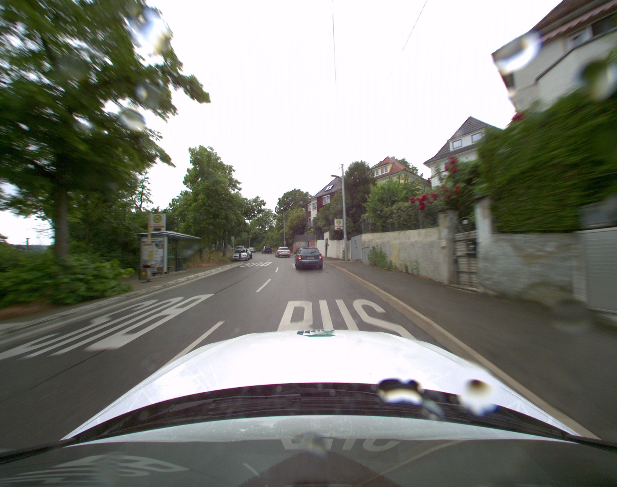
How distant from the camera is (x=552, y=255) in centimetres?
428

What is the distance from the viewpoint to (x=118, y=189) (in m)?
8.86

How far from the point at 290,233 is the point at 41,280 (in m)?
43.5

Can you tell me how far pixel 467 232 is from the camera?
6.76 metres

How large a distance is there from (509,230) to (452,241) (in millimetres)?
2081

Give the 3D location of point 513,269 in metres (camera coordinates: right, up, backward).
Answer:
(4.41, -0.59, -5.09)

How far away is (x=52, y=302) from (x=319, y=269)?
1087 cm

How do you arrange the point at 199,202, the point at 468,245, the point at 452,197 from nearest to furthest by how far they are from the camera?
the point at 468,245 → the point at 452,197 → the point at 199,202

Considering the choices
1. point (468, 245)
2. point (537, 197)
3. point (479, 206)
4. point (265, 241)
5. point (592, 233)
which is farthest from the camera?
point (265, 241)

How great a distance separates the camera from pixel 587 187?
392cm

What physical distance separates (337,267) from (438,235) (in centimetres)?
699

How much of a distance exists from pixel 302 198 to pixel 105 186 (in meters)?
53.5

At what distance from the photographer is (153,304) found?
21.6 feet

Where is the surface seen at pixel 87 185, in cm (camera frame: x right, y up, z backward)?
(-750, 187, -766)

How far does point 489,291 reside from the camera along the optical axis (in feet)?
18.7

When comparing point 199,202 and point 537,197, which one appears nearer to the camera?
point 537,197

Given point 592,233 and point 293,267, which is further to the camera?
point 293,267

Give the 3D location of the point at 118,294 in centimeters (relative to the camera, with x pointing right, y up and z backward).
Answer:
(-661, -176, -784)

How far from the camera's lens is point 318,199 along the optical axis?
4395cm

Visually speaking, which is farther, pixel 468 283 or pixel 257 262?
pixel 257 262

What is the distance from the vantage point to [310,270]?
13490 mm

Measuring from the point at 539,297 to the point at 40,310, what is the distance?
462 inches

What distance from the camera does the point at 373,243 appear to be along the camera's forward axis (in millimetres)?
14807
